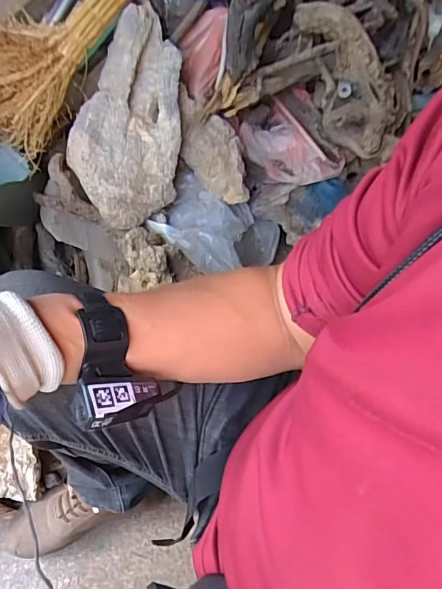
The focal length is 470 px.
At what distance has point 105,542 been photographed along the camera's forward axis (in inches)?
27.19

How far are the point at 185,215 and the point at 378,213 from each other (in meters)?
0.410

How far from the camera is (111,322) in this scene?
13.06 inches

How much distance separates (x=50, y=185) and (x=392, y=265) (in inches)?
19.73

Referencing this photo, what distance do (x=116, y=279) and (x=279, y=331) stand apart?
13.10 inches

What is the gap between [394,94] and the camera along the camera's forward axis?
0.764 meters

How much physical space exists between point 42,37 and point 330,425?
613 mm

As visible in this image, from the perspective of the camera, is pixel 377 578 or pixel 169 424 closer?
pixel 377 578

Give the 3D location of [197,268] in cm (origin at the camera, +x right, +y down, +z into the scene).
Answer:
(-3.9, -2.5, 63.4)

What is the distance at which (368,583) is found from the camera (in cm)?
22.5

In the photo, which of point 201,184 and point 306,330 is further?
point 201,184

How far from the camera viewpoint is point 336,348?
0.266 m

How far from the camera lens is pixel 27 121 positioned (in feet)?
1.995

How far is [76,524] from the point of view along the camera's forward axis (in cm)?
63.5

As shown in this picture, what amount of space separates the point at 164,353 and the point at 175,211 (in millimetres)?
357

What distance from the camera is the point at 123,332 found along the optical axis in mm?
334

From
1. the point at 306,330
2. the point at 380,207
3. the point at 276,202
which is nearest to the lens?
the point at 380,207

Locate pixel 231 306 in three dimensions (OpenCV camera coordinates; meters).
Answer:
(0.004, 0.015, 0.376)

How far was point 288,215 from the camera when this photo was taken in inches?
30.37

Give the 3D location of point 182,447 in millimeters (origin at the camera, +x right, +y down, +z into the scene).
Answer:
(-41, 158, 447)

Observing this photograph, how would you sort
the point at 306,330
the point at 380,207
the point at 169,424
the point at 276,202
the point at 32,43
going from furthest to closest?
1. the point at 276,202
2. the point at 32,43
3. the point at 169,424
4. the point at 306,330
5. the point at 380,207

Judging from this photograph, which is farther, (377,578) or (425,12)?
(425,12)

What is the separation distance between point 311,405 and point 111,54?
0.566 meters
